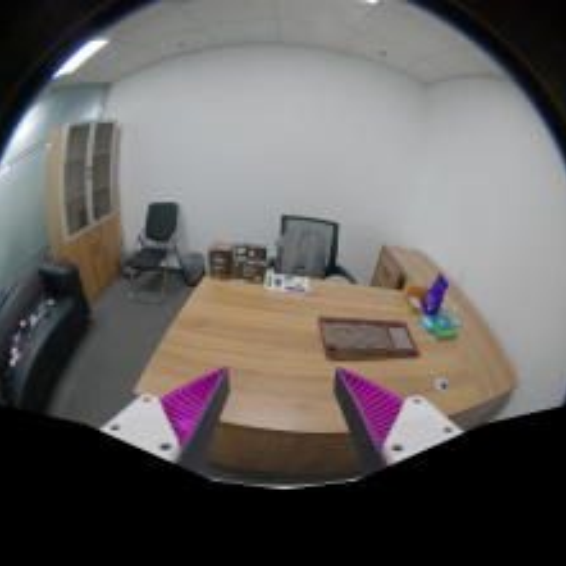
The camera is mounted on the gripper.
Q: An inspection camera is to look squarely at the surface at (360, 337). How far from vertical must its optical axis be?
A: 1°.
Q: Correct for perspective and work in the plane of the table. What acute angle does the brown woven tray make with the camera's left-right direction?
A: 1°.
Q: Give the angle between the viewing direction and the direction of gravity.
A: 59°.
